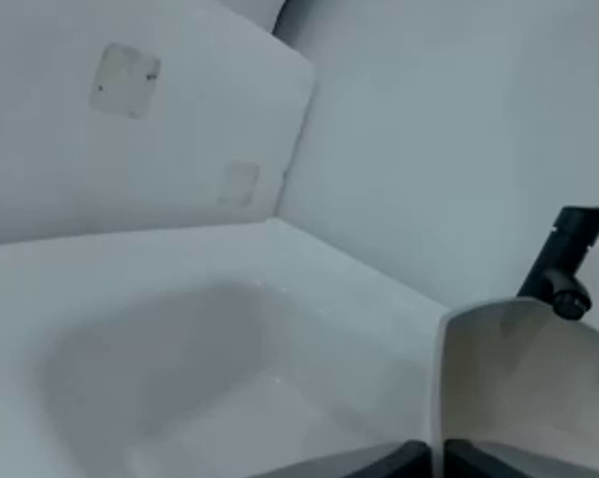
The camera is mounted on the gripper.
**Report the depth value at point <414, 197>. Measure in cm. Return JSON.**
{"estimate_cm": 40.1}

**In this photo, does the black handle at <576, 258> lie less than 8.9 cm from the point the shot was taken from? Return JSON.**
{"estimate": false}

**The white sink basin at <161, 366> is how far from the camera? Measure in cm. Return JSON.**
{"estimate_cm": 26.1}

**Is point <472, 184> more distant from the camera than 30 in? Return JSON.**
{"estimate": false}

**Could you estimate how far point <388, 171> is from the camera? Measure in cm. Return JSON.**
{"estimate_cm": 42.0}

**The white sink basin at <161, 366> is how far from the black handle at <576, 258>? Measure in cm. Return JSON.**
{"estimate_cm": 36.0}

